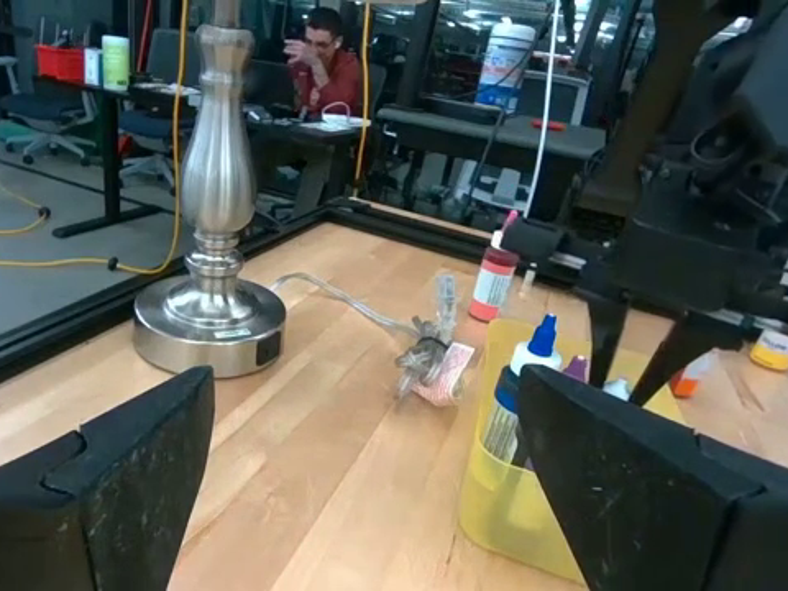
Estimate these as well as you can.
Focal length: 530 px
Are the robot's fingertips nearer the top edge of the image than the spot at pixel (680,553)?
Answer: Yes.
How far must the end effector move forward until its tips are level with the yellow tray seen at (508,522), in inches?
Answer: I'd say 5 inches.
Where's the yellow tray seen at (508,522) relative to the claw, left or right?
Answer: Right, no doubt.
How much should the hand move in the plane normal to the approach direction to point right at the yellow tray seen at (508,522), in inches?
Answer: You'd move 3 inches to the right and 6 inches down.
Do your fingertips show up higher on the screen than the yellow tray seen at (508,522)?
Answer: Yes.
